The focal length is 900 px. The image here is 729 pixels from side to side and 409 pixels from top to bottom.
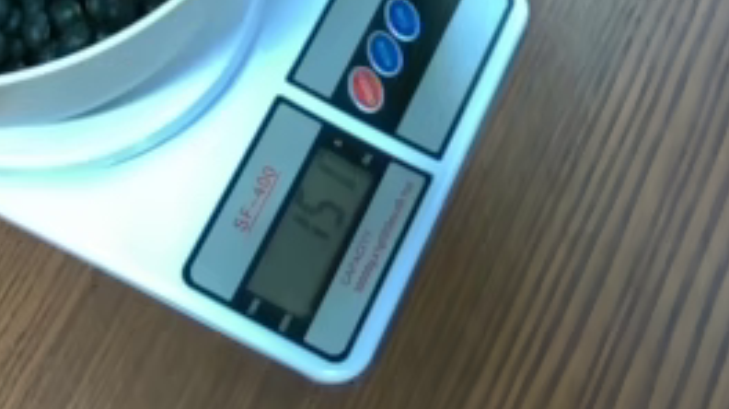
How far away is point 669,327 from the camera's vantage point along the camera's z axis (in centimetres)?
30.6

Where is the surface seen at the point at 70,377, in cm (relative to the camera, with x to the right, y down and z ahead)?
(-9.3, 5.5, 27.3)

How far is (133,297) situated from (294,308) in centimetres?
5.5

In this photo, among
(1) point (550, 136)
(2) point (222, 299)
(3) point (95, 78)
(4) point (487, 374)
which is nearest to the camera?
(3) point (95, 78)

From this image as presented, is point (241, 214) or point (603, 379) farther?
point (603, 379)

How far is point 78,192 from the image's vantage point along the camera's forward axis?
0.267 metres

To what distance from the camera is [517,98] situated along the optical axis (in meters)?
0.324

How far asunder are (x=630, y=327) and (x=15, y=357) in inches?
7.79

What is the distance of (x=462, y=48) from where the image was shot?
0.307m

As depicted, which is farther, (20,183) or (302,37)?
(302,37)

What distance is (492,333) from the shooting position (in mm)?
297

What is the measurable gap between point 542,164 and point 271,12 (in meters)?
0.105

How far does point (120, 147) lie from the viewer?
261 mm

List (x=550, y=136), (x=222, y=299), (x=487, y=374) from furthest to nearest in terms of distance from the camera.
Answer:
1. (x=550, y=136)
2. (x=487, y=374)
3. (x=222, y=299)

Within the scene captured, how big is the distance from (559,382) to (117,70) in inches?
6.72

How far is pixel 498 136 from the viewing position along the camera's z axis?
0.318m

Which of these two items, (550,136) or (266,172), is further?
(550,136)

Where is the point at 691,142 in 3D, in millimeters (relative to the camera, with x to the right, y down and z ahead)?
(110, -21, 328)

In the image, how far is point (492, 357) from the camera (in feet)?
0.967

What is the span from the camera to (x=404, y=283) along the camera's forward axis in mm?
283

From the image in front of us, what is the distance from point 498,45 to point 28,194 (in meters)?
0.161

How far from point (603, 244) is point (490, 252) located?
1.49 inches

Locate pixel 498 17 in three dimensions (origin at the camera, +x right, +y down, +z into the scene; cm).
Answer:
(4.3, -6.3, 31.2)
